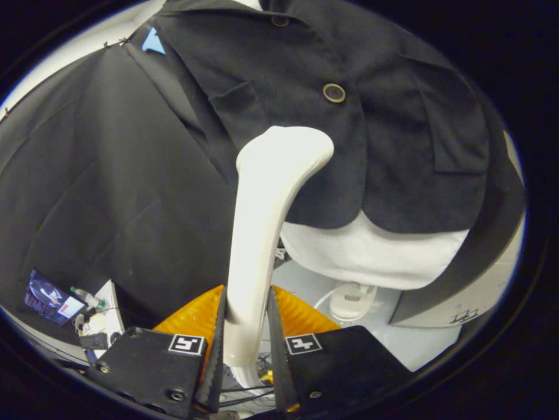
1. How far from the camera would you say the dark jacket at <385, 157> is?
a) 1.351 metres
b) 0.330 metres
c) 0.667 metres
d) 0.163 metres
d
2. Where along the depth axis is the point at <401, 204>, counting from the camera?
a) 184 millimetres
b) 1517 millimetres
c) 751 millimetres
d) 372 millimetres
a
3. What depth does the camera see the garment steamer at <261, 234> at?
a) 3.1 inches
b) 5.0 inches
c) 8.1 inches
b
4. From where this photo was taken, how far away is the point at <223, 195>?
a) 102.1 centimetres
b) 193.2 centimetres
a
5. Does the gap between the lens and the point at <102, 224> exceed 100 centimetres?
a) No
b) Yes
a
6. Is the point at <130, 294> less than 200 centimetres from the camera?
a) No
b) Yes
b
